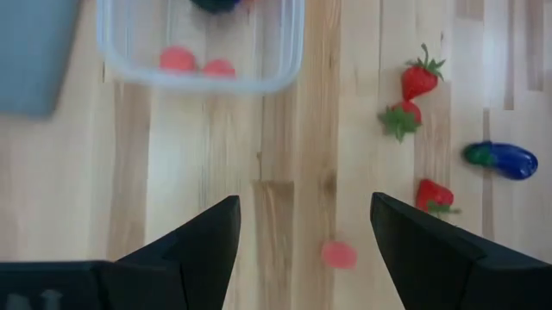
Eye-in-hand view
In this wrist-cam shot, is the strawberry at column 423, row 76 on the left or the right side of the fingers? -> Right
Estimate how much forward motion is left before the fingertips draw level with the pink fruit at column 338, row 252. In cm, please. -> 11.6cm
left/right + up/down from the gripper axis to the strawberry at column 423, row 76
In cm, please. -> 13.0cm to the right, then 3.8cm up
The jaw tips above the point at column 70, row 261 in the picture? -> Yes
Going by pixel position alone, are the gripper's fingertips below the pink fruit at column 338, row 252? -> No
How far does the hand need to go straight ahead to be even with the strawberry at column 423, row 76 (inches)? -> 7.3in
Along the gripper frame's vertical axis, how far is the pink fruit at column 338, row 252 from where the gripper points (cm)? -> 11.5cm down
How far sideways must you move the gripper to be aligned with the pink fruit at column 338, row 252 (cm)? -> 4.5cm to the right
